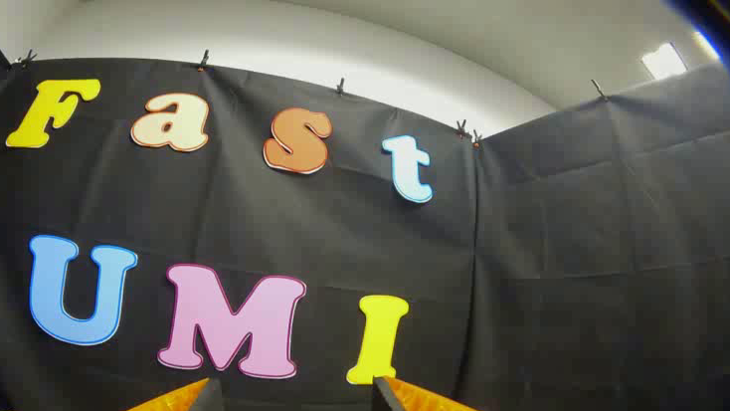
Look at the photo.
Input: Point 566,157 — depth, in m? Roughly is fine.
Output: approximately 1.03 metres
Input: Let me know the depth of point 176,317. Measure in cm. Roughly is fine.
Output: approximately 67 centimetres
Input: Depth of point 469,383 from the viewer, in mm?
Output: approximately 905 millimetres
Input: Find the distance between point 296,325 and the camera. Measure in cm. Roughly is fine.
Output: approximately 79 centimetres
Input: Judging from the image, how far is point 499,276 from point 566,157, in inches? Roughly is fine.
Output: approximately 22 inches
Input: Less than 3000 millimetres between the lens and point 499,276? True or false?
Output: true
